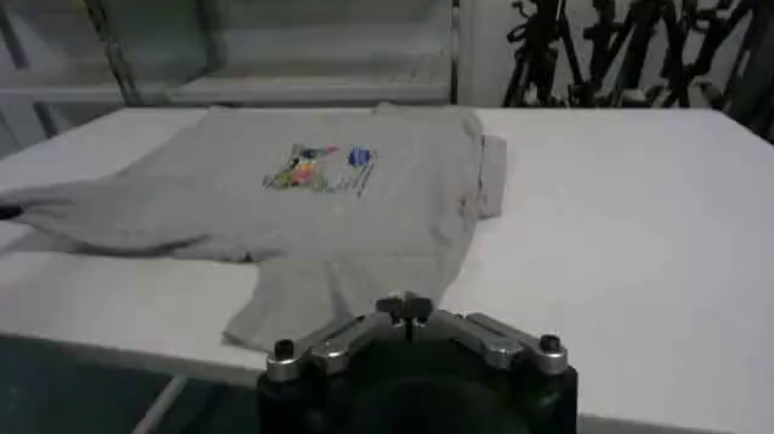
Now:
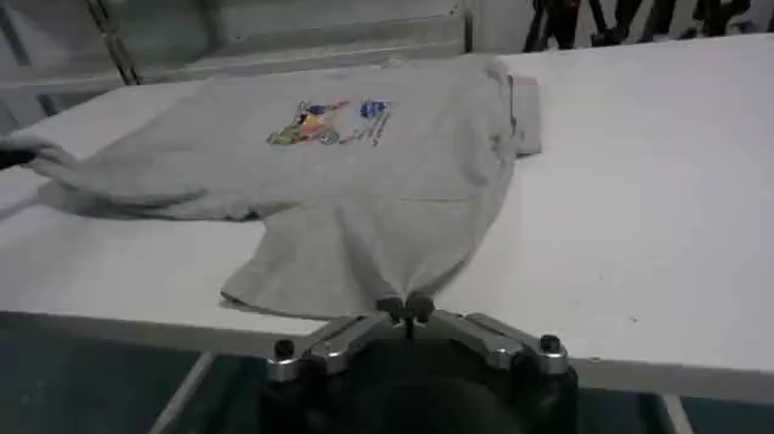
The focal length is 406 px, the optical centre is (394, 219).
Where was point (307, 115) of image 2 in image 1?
[299, 159]
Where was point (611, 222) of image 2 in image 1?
[548, 287]
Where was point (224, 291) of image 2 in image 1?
[225, 332]
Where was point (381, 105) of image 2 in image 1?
[367, 154]
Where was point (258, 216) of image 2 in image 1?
[252, 260]
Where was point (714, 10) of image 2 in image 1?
[677, 71]
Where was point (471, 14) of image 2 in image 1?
[458, 58]
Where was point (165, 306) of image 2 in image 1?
[169, 341]
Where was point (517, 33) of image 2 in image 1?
[499, 80]
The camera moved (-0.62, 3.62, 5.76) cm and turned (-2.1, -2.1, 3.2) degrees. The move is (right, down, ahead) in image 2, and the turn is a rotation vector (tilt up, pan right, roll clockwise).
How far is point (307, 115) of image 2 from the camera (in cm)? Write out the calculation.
In image 1: (299, 159)
Lens distortion: small
With the camera's turn undone = (299, 159) rotated by (2.1, 2.1, -3.2) degrees = (310, 149)
Shift in y = 149 - 115 = 34 px
Pixels from centre = 149 - 219 = -70 px
Depth = (focal length * move down - pixels from centre * move ahead) / shift = (406 * 3.62 - (-70) * 5.76) / 34 = (1469.72 - (-403.2)) / 34 = 1872.92 / 34 = 55.1 cm
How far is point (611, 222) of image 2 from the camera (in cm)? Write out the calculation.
In image 1: (548, 287)
Lens distortion: small
With the camera's turn undone = (548, 287) rotated by (2.1, 2.1, -3.2) degrees = (568, 264)
Shift in x = 568 - 611 = -43 px
Pixels from centre = 568 - 394 = 174 px
Depth = (focal length * move right - pixels from centre * move ahead) / shift = (406 * (-0.62) - 174 * 5.76) / (-43) = (-251.72 - 1002.24) / (-43) = -1253.96 / (-43) = 29.2 cm
